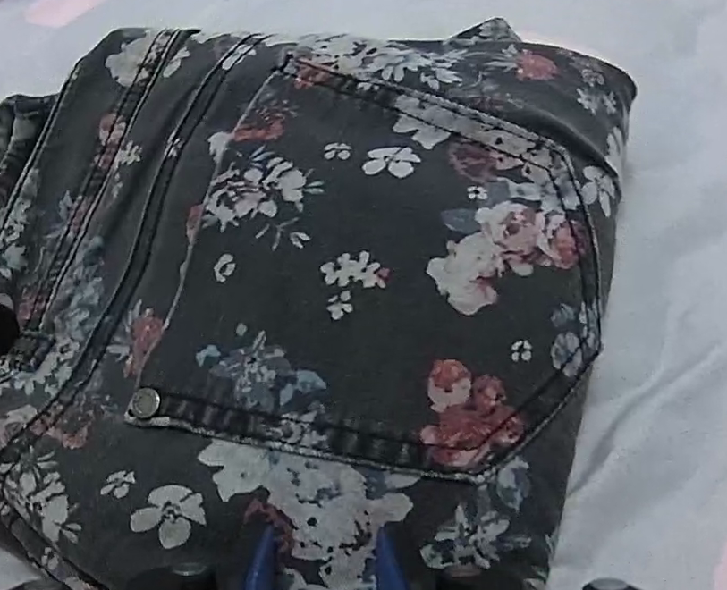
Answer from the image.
> Tell me which of the surface at (708, 117) and the surface at (207, 218) sits nearer to the lens.
The surface at (207, 218)
> What's nearer the camera in this picture, the surface at (638, 141) or the surface at (114, 575)?
The surface at (114, 575)
> what depth is the surface at (131, 217) at
Report lengths in centimetres.
About 21 centimetres
> i need the depth for the surface at (379, 31)
Report lengths in centimetres.
About 33 centimetres
> Estimate depth: the surface at (431, 181). Report lengths in centimetres.
About 19 centimetres
> Distance of the surface at (131, 217) relative to the surface at (114, 575) in centimetres?
About 12 centimetres
